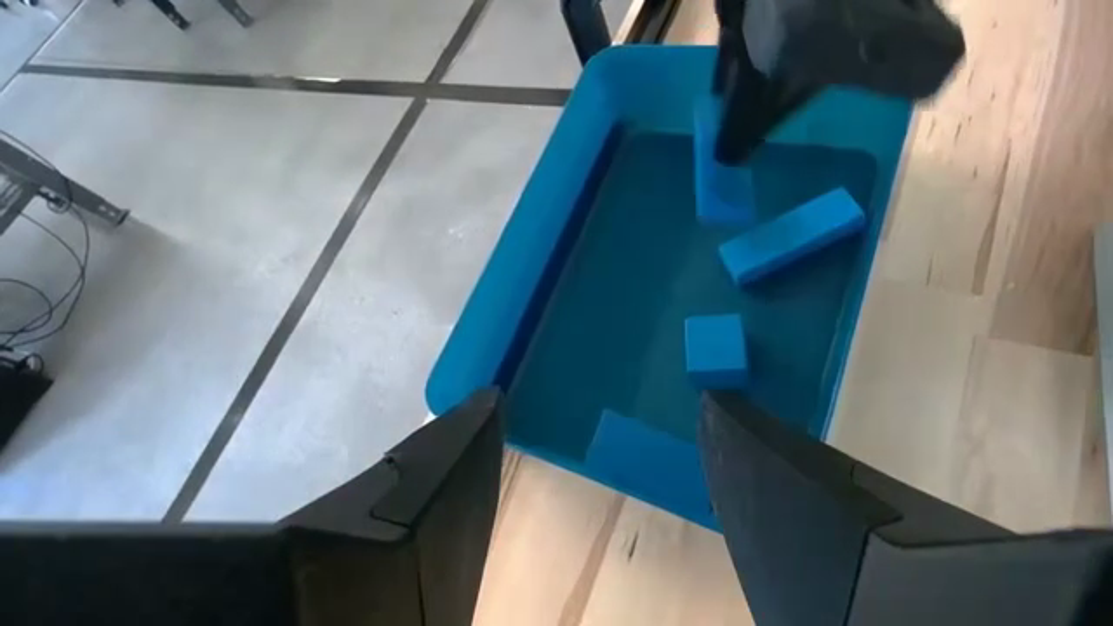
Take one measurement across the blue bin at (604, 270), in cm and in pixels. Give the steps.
Real size ≈ 19.3 cm
Opposite edges: (520, 196), (850, 331)
Apparent size = √((850 - 520)² + (331 - 196)²) = 357 px
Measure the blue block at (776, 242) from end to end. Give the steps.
Real size ≈ 7.5 cm
Opposite edges: (727, 267), (855, 205)
Apparent size = √((855 - 727)² + (267 - 205)²) = 142 px
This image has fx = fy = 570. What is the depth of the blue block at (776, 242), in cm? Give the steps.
Depth = focal length × real size / apparent size = 570 × 7.5 / 142 = 30.1 cm
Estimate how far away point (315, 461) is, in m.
1.409
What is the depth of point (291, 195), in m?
1.961
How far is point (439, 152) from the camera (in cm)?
178.2
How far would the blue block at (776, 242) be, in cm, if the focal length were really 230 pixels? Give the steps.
Depth = focal length × real size / apparent size = 230 × 7.5 / 142 = 12.1 cm
